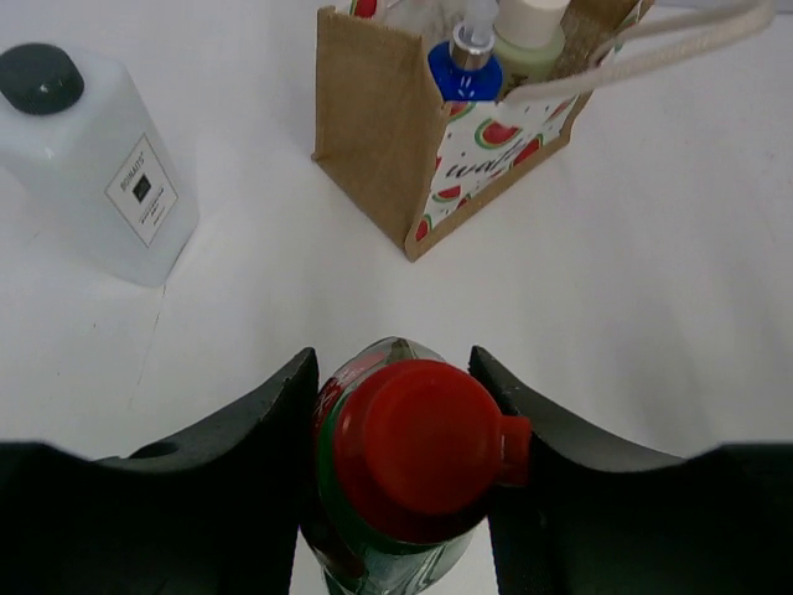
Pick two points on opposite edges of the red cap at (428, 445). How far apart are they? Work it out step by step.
Real span ~ 3.0 cm
Edge pixels: (353, 507), (489, 395)
Span in pixels = sqrt((489 - 353)**2 + (507 - 395)**2) = 176 px
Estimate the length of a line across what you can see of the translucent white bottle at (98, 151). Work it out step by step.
Real span ~ 7.8 cm
Edge pixels: (47, 203), (145, 106)
Span in pixels = sqrt((145 - 47)**2 + (203 - 106)**2) = 138 px
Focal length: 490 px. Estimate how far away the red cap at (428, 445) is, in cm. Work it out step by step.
Distance from the camera = focal length * real span / span in pixels = 490 * 3.0 / 176 = 8.4 cm
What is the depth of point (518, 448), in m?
0.084
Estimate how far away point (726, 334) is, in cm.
42.5
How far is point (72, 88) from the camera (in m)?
0.238
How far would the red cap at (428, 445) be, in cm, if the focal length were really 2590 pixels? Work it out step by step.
Distance from the camera = focal length * real span / span in pixels = 2590 * 3.0 / 176 = 44.1 cm
